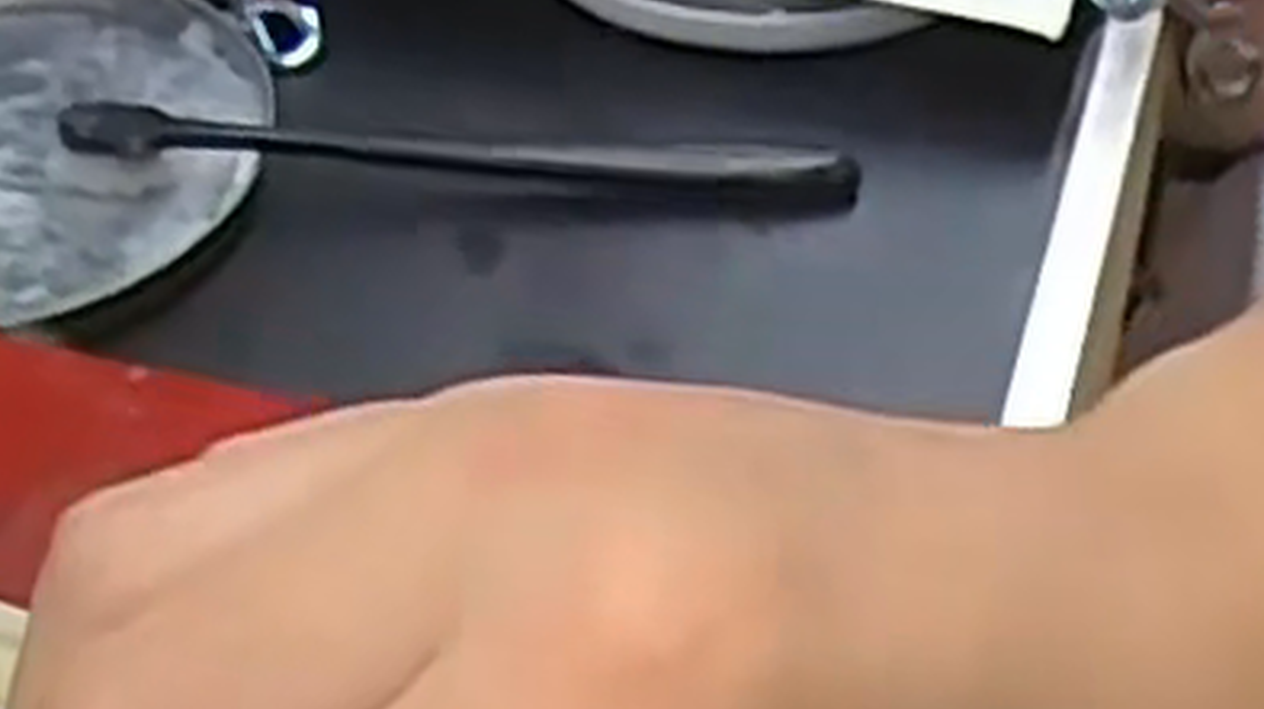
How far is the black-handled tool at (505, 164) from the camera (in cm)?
46.9
